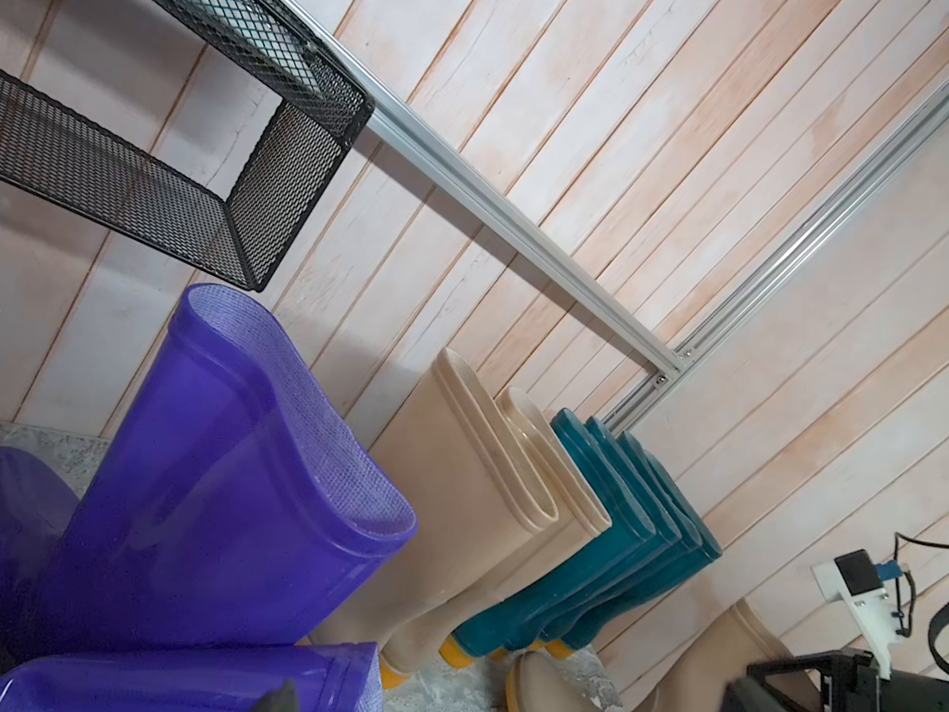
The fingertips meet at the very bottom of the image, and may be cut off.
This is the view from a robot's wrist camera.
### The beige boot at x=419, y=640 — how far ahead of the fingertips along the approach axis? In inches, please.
The beige boot at x=419, y=640: 10.6 in.

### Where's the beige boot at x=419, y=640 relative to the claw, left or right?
I'd say left.

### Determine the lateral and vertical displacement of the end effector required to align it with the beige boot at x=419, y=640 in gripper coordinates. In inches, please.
The gripper should go 3.1 in to the left and 11.9 in down.

